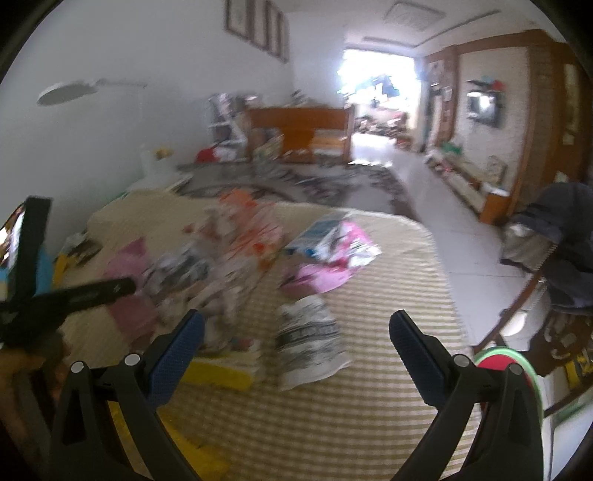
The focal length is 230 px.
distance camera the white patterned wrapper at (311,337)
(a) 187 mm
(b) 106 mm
a
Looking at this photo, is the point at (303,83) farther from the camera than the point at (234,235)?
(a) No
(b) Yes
b
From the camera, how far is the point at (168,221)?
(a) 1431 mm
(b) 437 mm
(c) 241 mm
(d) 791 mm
b
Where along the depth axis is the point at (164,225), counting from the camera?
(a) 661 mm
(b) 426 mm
b
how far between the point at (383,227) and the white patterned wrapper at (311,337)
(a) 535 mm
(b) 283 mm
b
